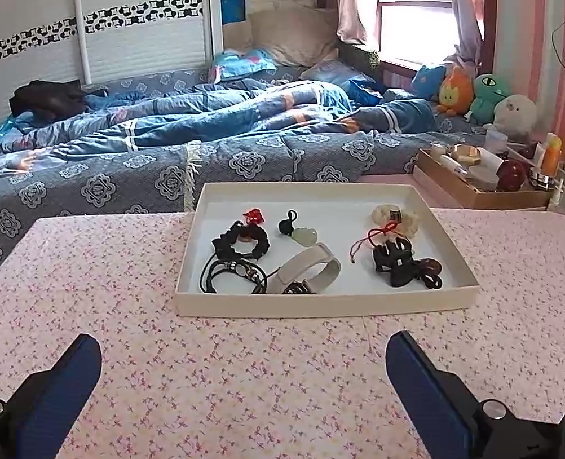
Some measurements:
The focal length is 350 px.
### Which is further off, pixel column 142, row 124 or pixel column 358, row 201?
pixel column 142, row 124

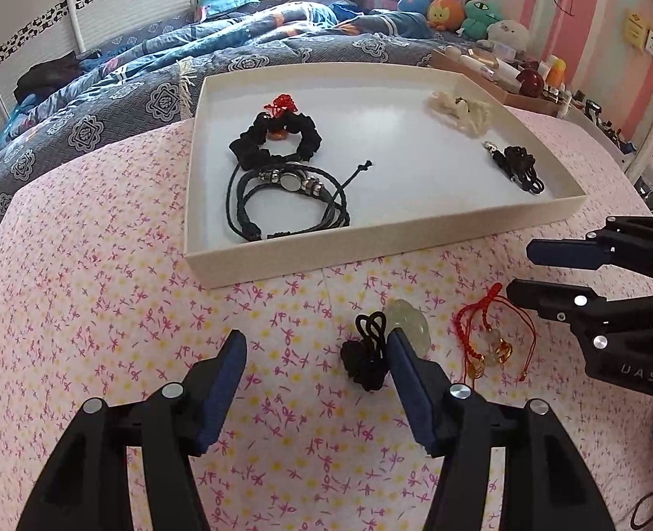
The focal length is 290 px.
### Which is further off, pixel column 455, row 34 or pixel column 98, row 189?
pixel column 455, row 34

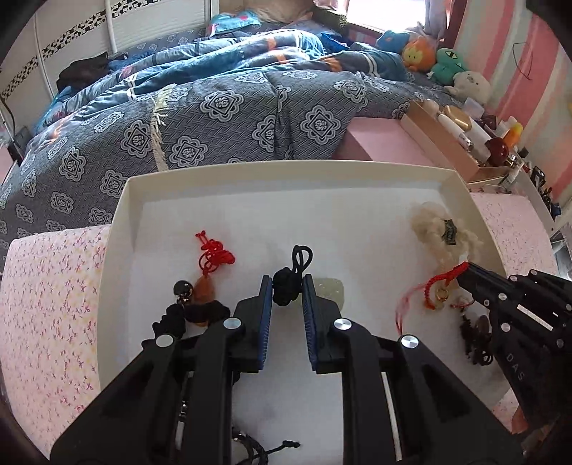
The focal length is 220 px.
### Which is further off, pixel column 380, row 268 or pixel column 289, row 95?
pixel column 289, row 95

